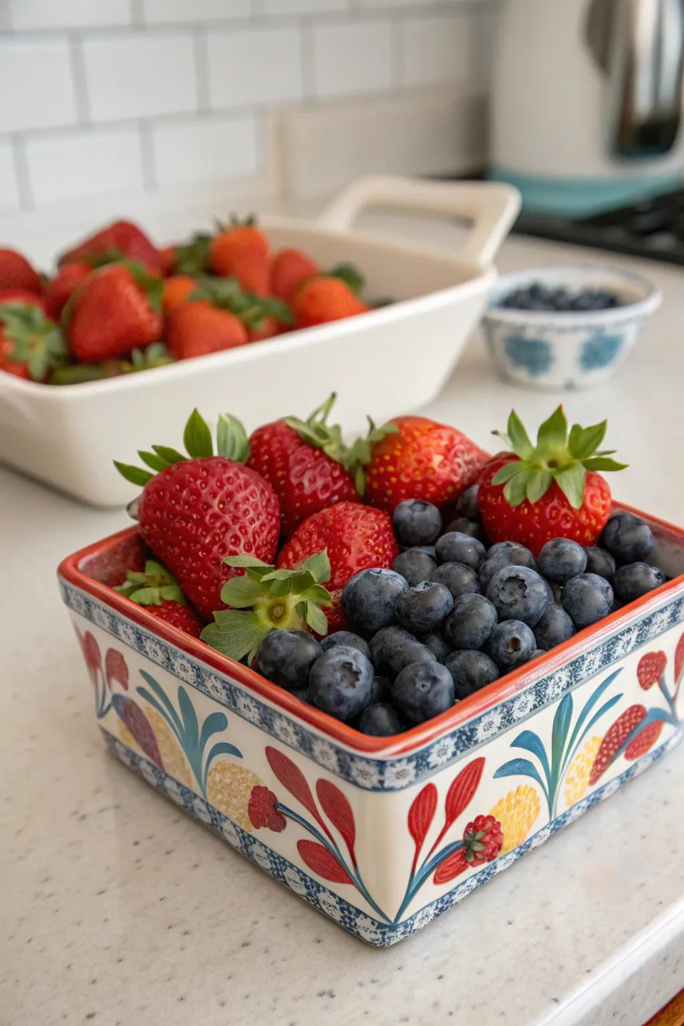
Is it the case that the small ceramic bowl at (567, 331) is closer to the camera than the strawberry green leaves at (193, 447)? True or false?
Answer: false
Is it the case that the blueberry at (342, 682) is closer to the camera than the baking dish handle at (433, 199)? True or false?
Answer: true
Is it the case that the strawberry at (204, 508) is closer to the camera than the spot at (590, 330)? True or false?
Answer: true
